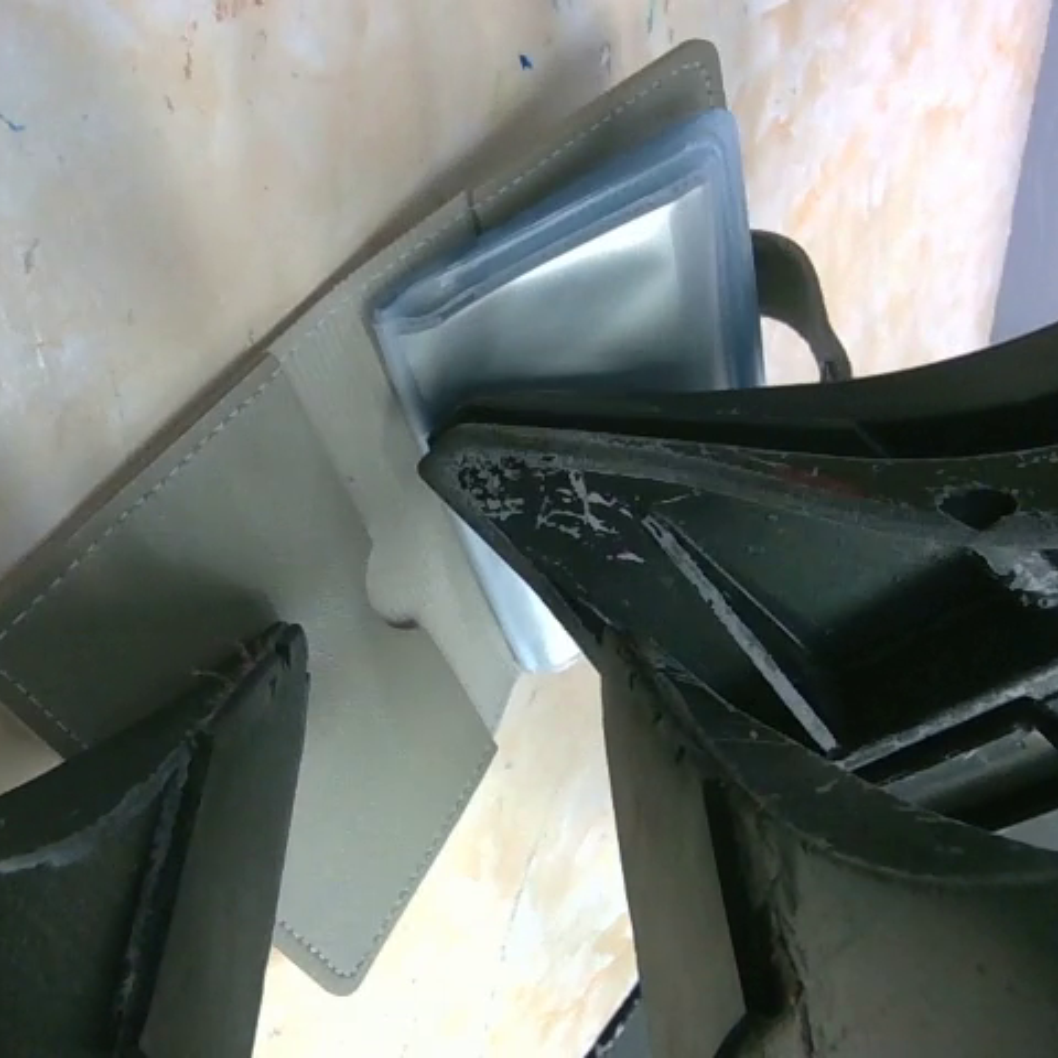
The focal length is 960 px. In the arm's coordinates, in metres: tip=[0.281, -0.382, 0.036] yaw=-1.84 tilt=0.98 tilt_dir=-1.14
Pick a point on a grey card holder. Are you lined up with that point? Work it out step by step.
Grey card holder: pixel (272, 519)
Spot straight below the gripper: (344, 613)
Gap right in the picture: about -0.015 m
Gap up in the picture: about 0.020 m
Picture right, in the arm's axes = (cos(yaw), sin(yaw)) = (cos(-1.84), sin(-1.84)) = (-0.266, -0.964)
Picture up, in the arm's axes = (-sin(yaw), cos(yaw)) = (0.964, -0.266)
Move = gap right * picture right + gap up * picture up = -0.015 * (-0.266, -0.964) + 0.020 * (0.964, -0.266) = (0.023, 0.009) m
New position = tip + move = (0.281, -0.382) + (0.023, 0.009) = (0.304, -0.373) m
Distance to move = sqrt(0.023^2 + 0.009^2) = 0.025 m
Lined up (within 0.02 m)? 0.025 >= 0.02, so no
